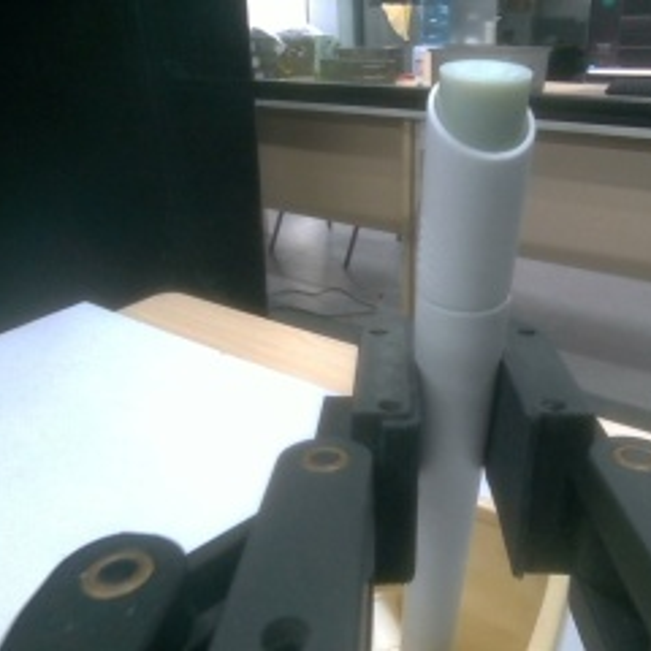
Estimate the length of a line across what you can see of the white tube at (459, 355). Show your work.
Actual span ≈ 1.3 cm
Endpoints: (413, 352), (499, 358)
Apparent span = √((499 - 413)² + (358 - 352)²) = 86 px
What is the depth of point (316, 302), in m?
2.21
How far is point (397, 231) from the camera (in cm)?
184.8
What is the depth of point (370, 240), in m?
2.82
